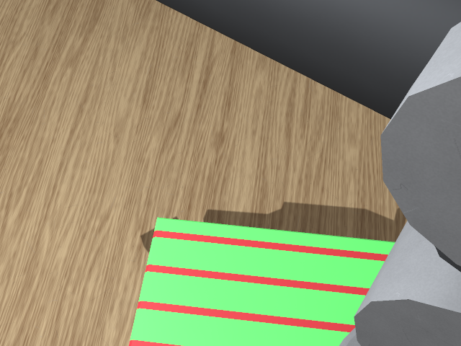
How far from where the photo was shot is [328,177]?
53.65 inches

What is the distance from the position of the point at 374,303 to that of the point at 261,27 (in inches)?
4.30

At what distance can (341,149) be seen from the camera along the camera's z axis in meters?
1.40

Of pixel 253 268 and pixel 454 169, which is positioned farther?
pixel 253 268

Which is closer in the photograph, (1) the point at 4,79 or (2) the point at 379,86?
(2) the point at 379,86

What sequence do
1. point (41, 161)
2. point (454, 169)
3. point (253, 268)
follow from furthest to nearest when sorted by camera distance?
1. point (41, 161)
2. point (253, 268)
3. point (454, 169)

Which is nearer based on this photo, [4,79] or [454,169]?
[454,169]

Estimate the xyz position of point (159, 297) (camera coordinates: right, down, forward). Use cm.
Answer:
(-4.8, 8.4, 48.2)

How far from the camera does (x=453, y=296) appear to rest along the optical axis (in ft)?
0.79

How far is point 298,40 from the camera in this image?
8.89 inches

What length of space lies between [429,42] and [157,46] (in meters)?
1.42

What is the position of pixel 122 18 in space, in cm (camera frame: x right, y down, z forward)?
(-24.7, -35.4, 163.1)

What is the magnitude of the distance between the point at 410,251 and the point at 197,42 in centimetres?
135.7

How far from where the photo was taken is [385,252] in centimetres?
50.0

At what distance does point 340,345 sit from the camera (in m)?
0.43

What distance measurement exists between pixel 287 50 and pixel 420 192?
0.07 meters

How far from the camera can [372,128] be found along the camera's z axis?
4.700 ft

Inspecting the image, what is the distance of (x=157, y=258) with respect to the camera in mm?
500

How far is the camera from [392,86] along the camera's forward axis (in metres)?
0.21

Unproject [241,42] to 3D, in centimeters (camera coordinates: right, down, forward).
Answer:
(0.4, -4.6, 25.3)

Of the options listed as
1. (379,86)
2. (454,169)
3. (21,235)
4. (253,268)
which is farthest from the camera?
(21,235)

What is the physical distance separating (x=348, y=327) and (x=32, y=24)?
1.34 metres
